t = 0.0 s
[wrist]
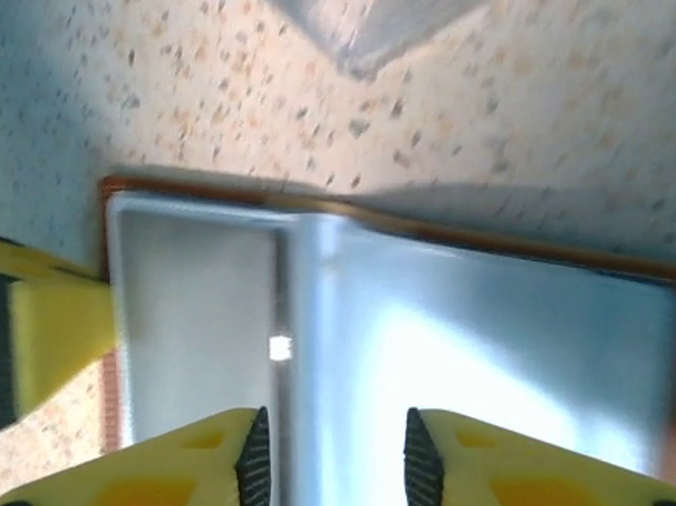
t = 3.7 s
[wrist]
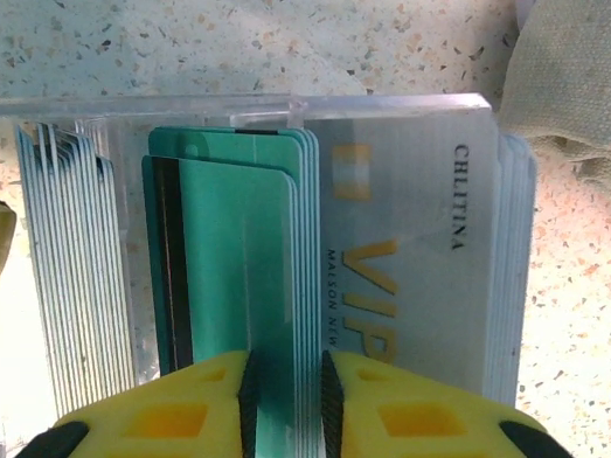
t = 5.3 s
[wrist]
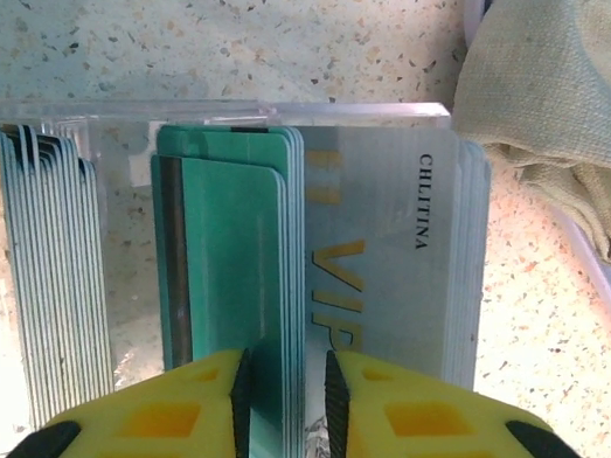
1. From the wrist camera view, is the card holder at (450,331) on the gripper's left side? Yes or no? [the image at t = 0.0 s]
no
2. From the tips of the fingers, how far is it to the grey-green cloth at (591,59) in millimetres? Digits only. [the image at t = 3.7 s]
99
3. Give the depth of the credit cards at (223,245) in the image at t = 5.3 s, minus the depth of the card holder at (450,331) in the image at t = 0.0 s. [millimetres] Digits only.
-33
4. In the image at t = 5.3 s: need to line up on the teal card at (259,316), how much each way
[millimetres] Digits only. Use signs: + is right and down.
(-6, -14)
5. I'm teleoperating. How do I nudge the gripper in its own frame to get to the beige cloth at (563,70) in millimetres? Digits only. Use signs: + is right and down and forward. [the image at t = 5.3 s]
(69, -52, 50)
